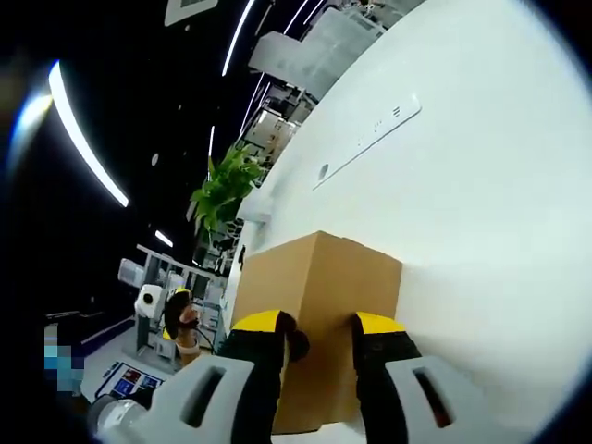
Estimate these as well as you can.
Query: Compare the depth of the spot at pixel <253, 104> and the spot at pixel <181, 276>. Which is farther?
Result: the spot at pixel <253, 104>
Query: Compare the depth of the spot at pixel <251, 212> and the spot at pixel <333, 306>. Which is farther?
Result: the spot at pixel <251, 212>
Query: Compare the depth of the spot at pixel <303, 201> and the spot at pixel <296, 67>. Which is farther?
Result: the spot at pixel <296, 67>
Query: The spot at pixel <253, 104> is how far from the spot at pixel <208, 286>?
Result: 488cm
